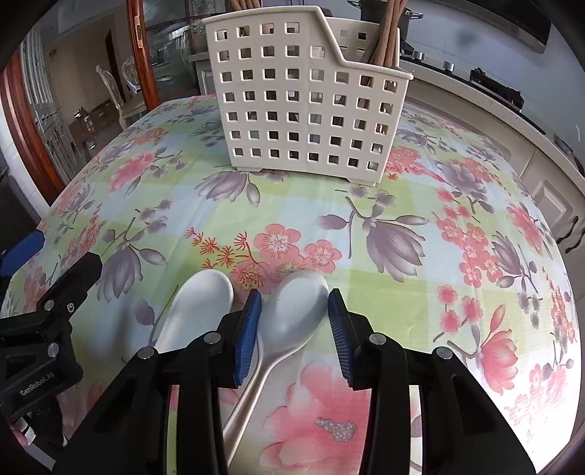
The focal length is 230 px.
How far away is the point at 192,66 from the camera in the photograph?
1.007 m

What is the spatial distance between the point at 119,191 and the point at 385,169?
11.99 inches

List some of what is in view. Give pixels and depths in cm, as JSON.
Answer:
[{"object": "floral tablecloth", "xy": [402, 205], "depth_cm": 18.2}, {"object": "long handle", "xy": [252, 387], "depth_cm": 9.7}, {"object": "white spoon", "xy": [293, 311], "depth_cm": 11.3}, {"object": "cream perforated caddy", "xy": [304, 106], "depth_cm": 14.5}]

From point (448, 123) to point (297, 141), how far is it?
401 millimetres

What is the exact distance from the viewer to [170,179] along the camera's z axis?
0.208 metres

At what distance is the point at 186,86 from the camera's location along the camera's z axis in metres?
1.071

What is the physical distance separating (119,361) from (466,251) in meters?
0.277

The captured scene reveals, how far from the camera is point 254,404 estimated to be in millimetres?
94

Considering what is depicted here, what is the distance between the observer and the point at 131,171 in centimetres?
22.8

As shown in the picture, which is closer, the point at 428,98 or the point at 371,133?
the point at 371,133

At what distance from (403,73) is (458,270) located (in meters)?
0.149

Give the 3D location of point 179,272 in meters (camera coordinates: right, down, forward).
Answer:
(-0.080, 0.022, 0.143)

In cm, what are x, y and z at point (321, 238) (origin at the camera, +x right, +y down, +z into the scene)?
(1.9, -0.2, 16.0)

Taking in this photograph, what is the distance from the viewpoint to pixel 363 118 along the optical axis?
0.143 meters

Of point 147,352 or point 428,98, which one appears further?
point 428,98

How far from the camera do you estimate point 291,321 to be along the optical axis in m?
0.111

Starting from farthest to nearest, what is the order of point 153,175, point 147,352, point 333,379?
point 153,175, point 333,379, point 147,352

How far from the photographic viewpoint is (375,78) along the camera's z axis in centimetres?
11.5
